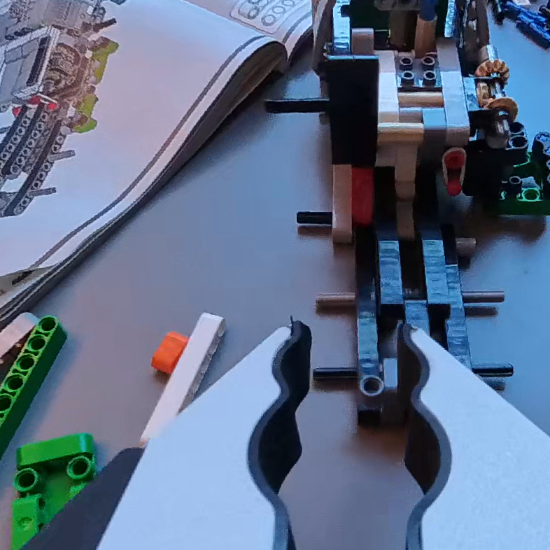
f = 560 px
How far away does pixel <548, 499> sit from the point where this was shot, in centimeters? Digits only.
7.4

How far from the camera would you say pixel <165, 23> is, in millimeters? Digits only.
300

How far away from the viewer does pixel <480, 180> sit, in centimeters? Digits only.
22.7

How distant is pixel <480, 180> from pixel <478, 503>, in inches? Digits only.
6.9

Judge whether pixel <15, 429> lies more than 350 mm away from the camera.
No

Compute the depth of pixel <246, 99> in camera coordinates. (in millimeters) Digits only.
297

